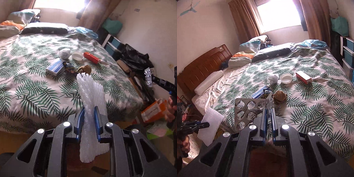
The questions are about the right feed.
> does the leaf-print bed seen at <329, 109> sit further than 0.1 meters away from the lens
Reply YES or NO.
YES.
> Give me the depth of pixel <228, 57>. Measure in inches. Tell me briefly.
The camera is separated from pixel <228, 57> by 73.7 inches.
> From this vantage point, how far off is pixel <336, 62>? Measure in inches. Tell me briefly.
Seen from the camera, pixel <336, 62> lies at a depth of 21.3 inches.
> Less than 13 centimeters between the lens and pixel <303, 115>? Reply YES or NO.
NO.
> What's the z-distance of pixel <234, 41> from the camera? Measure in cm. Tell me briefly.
Pixel <234, 41> sits 214.4 centimeters from the camera.
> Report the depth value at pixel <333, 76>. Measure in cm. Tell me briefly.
The z-distance from the camera to pixel <333, 76> is 42.4 centimeters.
